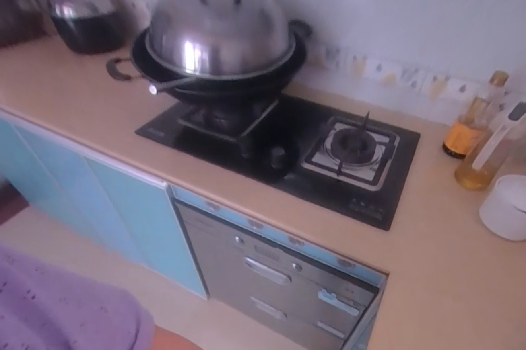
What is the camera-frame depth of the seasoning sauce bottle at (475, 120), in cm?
73.2
